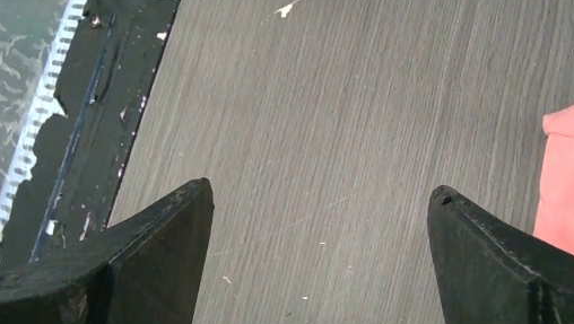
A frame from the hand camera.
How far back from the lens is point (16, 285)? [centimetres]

Around 7.8 centimetres.

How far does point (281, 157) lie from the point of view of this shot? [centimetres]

That's 32.7 centimetres.

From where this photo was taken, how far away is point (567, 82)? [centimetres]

Approximately 25.4 centimetres.

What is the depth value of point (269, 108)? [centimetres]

The depth is 33.9 centimetres.

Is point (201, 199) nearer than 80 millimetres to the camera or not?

Nope

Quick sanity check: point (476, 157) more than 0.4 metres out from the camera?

Nope

